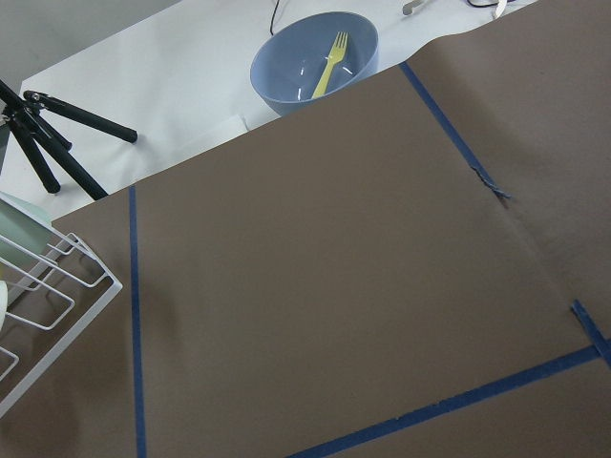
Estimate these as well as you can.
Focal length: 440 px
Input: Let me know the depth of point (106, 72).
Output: The distance between the camera and point (106, 72) comes out to 39.8 in.
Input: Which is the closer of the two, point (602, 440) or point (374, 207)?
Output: Between point (602, 440) and point (374, 207), the one more in the foreground is point (602, 440).
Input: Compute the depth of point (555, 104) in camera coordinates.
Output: The distance between the lens and point (555, 104) is 18.1 in.
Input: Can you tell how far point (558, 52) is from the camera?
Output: The range from the camera to point (558, 52) is 19.5 in.
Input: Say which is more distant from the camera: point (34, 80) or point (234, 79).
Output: For point (34, 80) versus point (234, 79), the deeper object is point (34, 80).
